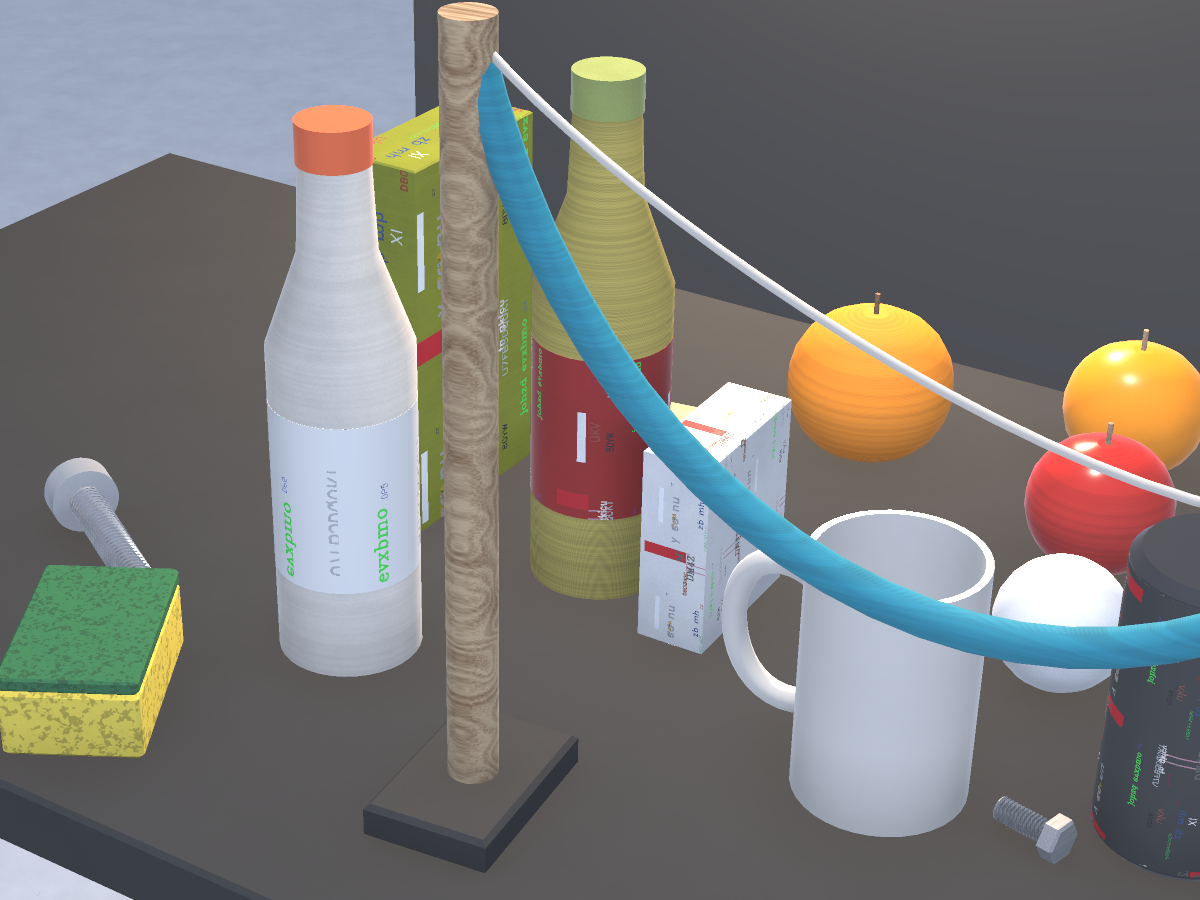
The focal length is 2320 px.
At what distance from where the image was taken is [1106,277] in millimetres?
1472

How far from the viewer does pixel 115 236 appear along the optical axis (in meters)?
1.349

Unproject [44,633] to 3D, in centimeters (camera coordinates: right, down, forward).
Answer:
(-21.8, 7.2, 91.1)

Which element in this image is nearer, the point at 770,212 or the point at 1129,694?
the point at 1129,694

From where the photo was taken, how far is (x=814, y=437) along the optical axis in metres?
1.110

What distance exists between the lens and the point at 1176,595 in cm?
79.6

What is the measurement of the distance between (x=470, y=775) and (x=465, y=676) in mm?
44

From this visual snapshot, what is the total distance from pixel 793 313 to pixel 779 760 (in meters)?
0.737

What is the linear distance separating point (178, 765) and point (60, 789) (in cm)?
4.5

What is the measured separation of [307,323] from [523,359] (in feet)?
0.724

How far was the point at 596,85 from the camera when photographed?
91.5 centimetres

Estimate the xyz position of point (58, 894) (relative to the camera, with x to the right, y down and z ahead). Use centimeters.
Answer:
(-52.1, 42.7, 222.8)

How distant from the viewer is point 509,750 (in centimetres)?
88.5

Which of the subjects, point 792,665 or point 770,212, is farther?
point 770,212

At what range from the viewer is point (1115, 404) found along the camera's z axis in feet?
3.552

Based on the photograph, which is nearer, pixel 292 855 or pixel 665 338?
pixel 292 855

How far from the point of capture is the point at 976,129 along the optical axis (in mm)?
1479
